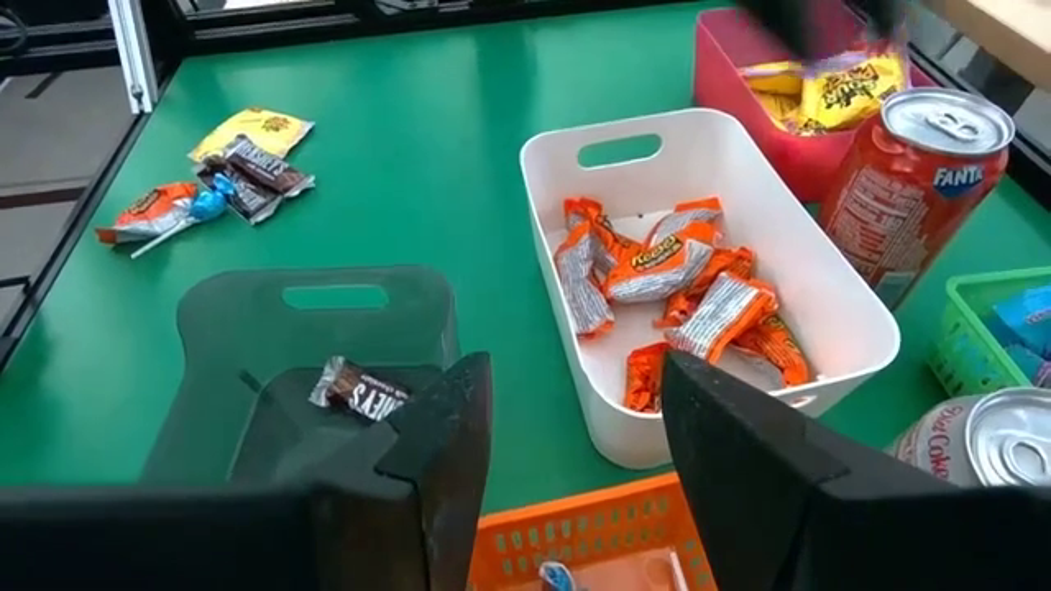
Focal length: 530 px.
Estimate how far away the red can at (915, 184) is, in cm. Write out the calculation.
Physical span ≈ 6.6 cm
Edges: (854, 135), (963, 222)
Apparent span = √((963 − 854)² + (222 − 135)²) = 139 px
Depth = focal length × physical span / apparent span = 530 × 6.6 / 139 = 25.2 cm
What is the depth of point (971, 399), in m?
0.167
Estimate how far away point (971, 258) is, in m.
0.352
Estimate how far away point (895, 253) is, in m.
0.275
